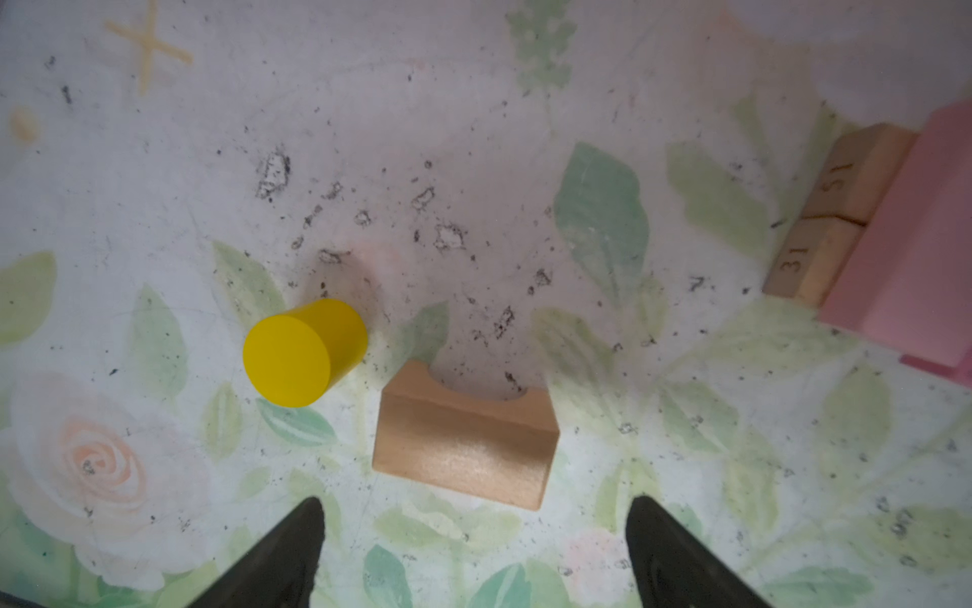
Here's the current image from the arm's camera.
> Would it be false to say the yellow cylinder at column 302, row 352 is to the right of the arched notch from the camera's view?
Yes.
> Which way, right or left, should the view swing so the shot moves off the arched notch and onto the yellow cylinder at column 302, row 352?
Left.
